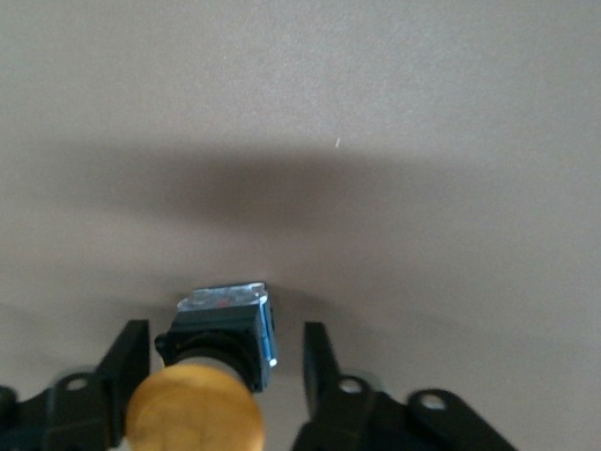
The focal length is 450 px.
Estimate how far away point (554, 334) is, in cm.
18.5
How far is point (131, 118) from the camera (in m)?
0.19
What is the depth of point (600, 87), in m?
0.17
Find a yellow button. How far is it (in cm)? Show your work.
Position in the image: (190, 412)
Edge pixels: (127, 411), (259, 411)
Apparent span = 259 - 127 = 132 px
True span ≈ 3.6 cm
Distance from the camera = focal length × true span / apparent span = 450 × 3.6 / 132 = 12.3 cm
